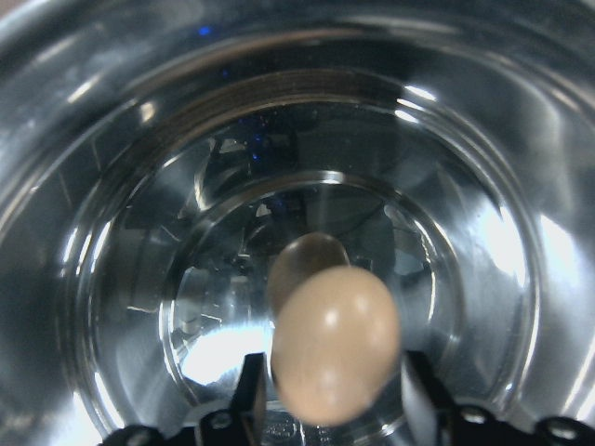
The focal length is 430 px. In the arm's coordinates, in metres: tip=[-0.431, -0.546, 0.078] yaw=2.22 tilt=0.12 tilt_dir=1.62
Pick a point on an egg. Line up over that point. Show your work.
Egg: at (336, 343)
Spot straight below the gripper: (333, 378)
Error right in the image: about -0.003 m
Error up in the image: about 0.025 m
Image right, in the arm's axes = (cos(yaw), sin(yaw)) = (cos(2.22), sin(2.22)) = (-0.605, 0.797)
Image up, in the arm's axes = (-sin(yaw), cos(yaw)) = (-0.797, -0.605)
Move = error right * image right + error up * image up = -0.003 * (-0.605, 0.797) + 0.025 * (-0.797, -0.605) = (-0.018, -0.018) m
Target = tip + move = (-0.431, -0.546) + (-0.018, -0.018) = (-0.449, -0.564) m
Distance to move = sqrt((-0.018)^2 + (-0.018)^2) = 0.025 m
Lined up before moving (within 0.02 m)? 0.025 >= 0.02, so no
